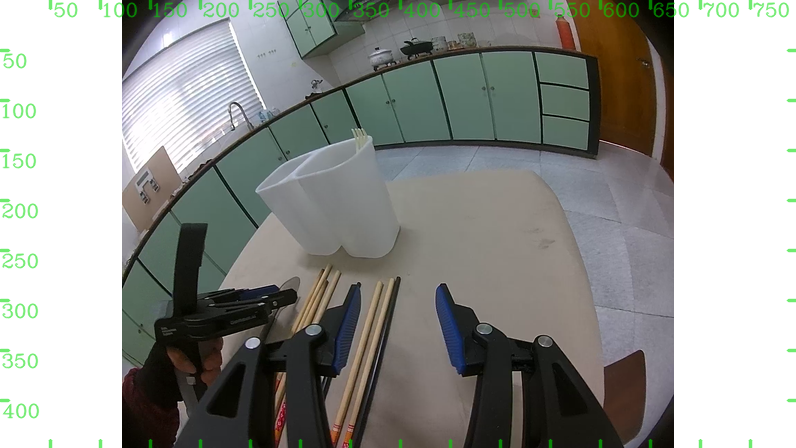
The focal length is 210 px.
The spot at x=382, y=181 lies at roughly 21.0cm from the camera.
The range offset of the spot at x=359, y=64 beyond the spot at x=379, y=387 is 167.7cm.
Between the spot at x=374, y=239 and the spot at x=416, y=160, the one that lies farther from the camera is the spot at x=416, y=160.
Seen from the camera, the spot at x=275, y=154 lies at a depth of 125.4cm.
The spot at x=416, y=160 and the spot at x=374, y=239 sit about 146.1cm from each other.
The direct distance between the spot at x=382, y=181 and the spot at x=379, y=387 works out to 18.9cm.
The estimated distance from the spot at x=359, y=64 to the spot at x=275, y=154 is 154.3cm.
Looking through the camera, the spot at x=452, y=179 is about 30.8cm away.
